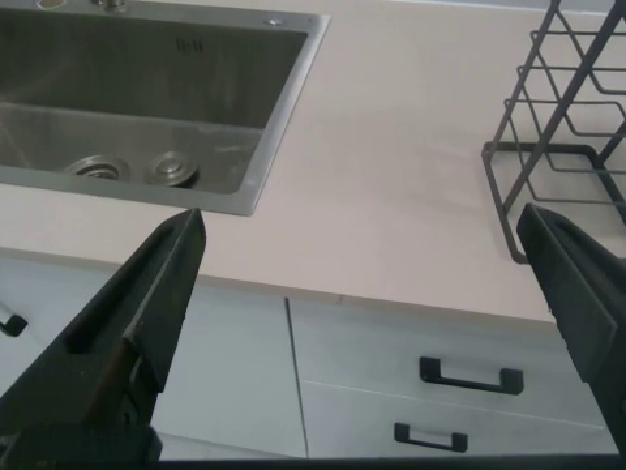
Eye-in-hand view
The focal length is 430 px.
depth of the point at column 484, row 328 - 35.3 cm.
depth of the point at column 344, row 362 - 45.2 cm.
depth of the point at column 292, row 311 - 38.1 cm.
